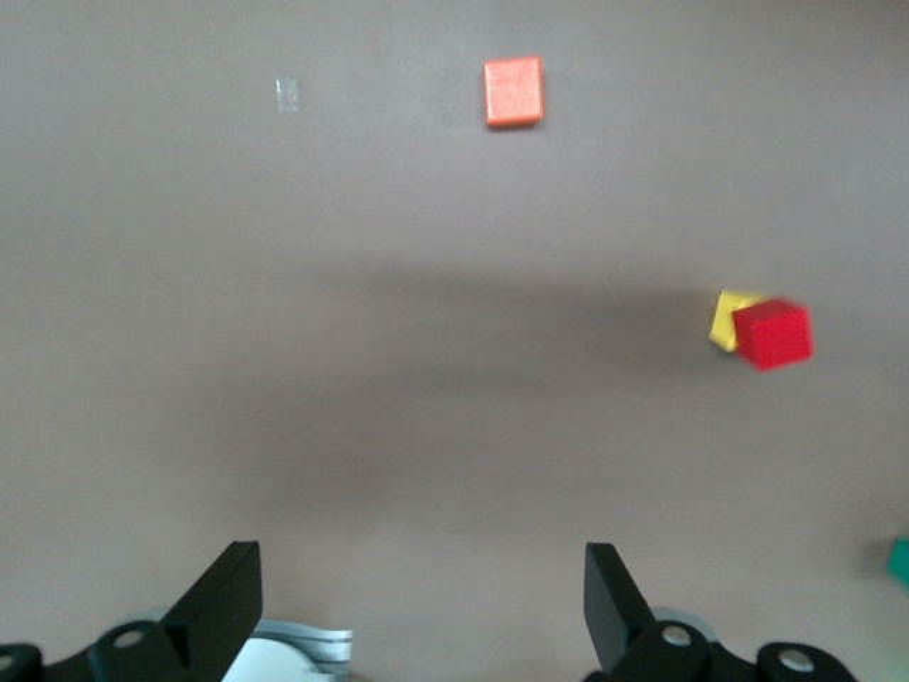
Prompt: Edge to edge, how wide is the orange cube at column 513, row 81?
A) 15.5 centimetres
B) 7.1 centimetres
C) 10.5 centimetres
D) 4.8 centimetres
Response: D

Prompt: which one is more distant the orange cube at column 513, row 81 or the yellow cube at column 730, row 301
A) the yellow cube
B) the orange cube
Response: A

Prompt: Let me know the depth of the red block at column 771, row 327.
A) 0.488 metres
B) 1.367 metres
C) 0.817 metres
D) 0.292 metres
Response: A

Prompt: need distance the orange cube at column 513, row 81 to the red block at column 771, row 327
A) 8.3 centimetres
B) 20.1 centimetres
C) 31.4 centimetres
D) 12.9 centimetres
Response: C

